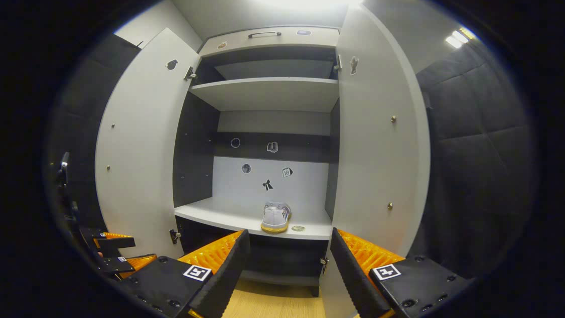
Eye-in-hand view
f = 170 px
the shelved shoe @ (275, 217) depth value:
35cm
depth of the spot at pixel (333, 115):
56cm
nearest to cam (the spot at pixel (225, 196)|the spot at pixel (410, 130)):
the spot at pixel (410, 130)
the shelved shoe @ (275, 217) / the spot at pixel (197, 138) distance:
41cm
